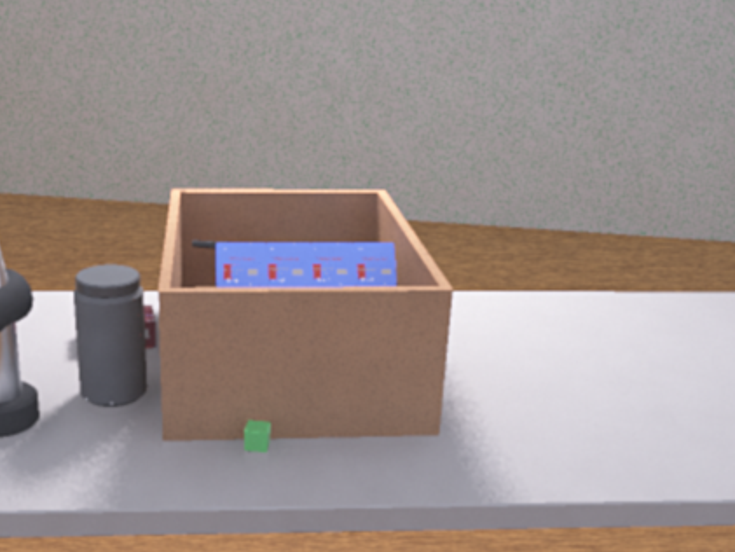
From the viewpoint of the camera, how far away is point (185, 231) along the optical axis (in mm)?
1294

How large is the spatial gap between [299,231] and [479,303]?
29.6 cm

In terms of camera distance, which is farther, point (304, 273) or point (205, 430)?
point (304, 273)

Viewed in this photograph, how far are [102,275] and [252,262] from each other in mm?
171

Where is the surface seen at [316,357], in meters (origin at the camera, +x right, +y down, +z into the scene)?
(-0.053, 0.085, 0.964)

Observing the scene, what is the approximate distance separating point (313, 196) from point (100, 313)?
0.41 meters

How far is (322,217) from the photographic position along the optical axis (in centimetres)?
132.0

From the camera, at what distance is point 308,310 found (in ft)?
3.10

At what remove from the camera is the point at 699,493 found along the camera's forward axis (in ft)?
3.09

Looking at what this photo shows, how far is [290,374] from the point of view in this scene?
96.6cm

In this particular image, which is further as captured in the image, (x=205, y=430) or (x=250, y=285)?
(x=250, y=285)

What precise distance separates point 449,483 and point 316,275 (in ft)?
0.95

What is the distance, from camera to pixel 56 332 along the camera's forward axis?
121.6cm

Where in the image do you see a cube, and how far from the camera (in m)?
[257,435], 0.954 m

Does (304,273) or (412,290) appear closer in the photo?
(412,290)

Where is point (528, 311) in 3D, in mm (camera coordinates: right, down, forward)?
(234, 53, 1385)

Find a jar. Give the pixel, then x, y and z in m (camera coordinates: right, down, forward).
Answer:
(110, 336), at (-0.281, 0.066, 0.997)

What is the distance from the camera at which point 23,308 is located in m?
0.95

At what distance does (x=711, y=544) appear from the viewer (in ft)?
6.77
